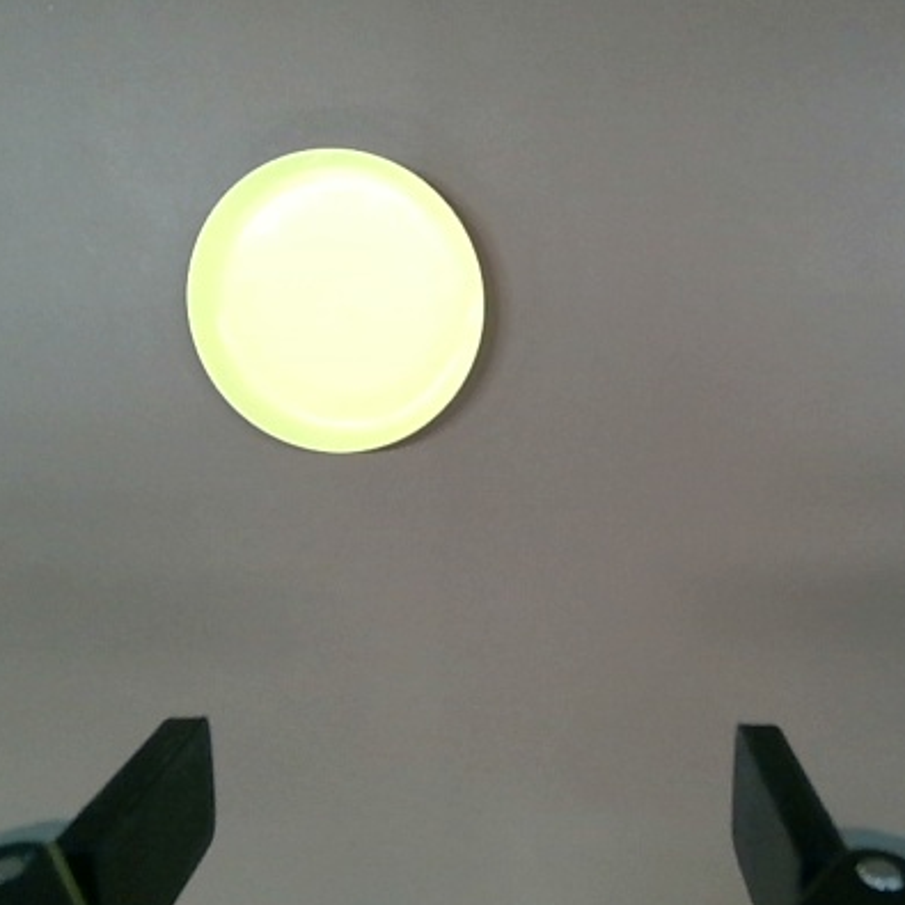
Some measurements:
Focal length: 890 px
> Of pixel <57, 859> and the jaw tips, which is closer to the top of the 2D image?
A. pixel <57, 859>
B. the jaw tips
B.
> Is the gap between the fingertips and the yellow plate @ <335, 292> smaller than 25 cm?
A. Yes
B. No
B.
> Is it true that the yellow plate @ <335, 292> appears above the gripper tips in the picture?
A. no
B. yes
B.
